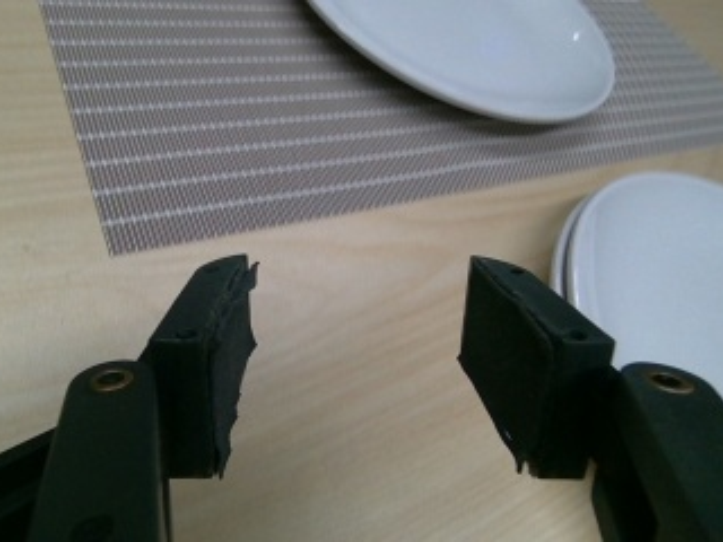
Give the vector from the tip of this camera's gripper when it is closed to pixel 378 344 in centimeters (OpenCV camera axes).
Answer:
(0.6, 1.7, 5.5)

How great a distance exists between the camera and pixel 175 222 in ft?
0.53

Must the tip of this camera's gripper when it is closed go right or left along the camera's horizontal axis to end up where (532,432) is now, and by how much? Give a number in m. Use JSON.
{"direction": "right", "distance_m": 0.027}

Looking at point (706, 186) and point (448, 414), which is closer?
point (448, 414)

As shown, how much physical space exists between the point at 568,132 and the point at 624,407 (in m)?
0.25

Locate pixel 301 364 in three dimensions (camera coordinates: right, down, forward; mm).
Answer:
(-19, 30, 154)

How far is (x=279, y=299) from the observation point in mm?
163

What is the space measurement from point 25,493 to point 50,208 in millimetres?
116

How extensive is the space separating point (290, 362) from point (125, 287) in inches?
2.21

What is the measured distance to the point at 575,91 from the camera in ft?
0.93

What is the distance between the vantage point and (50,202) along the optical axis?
150 mm

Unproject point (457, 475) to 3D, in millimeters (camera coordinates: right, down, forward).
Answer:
(29, 64, 155)

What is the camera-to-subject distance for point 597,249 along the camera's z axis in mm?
204

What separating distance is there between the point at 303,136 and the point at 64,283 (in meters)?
0.11

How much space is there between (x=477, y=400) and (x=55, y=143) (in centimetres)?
17.1

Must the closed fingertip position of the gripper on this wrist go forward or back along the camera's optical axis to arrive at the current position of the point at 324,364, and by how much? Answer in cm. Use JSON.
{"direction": "forward", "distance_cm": 4.3}

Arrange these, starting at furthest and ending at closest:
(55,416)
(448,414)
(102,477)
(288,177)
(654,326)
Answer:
(654,326) > (288,177) > (448,414) > (55,416) > (102,477)

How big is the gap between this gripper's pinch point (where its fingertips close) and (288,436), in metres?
0.05

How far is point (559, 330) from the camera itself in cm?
7.7

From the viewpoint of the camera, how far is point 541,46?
316mm

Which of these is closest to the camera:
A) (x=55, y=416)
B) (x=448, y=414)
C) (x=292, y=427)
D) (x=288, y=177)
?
(x=55, y=416)

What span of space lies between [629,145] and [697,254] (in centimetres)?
8.1

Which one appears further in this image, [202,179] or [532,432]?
[202,179]

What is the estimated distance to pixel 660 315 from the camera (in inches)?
8.71

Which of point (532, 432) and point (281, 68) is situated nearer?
point (532, 432)

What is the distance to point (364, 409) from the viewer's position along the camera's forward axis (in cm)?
15.5

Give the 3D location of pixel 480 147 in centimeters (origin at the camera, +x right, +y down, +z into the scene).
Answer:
(5.7, -6.0, 24.5)
